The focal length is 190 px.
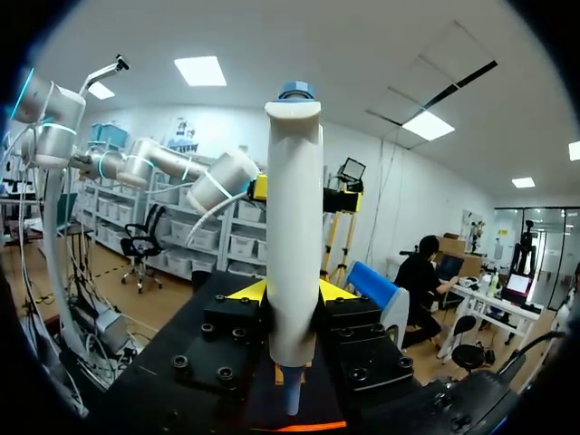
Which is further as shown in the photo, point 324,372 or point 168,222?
point 168,222

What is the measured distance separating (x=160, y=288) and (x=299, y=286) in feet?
7.785

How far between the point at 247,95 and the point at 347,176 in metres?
1.785

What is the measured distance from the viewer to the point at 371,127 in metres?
2.560

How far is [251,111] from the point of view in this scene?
2.621 meters

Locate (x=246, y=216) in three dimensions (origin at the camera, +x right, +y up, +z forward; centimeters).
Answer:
(-53.5, -4.9, 210.6)

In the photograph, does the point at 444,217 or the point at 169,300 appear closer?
the point at 169,300

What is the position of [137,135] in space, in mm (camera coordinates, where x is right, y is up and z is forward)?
(-2869, 1398, 2419)

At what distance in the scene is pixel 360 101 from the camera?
2004mm

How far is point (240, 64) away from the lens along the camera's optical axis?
162.6cm

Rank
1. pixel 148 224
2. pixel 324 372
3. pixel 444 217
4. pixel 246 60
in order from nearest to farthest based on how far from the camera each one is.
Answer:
pixel 324 372, pixel 246 60, pixel 148 224, pixel 444 217

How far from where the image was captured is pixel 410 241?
283.9 centimetres

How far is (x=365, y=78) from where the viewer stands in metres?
1.535

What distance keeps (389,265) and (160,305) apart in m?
2.951

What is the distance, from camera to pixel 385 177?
110.27 inches

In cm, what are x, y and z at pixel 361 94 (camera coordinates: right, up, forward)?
(79.5, 138.1, 185.6)

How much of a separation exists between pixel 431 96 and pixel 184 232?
3.213 m

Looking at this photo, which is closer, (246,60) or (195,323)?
(195,323)

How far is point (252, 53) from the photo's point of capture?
142.3cm

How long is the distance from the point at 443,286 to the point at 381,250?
157.7 centimetres

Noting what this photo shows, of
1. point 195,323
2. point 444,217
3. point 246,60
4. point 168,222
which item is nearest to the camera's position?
point 195,323

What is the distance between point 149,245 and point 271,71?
232.4cm

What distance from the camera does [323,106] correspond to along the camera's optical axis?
91.74 inches
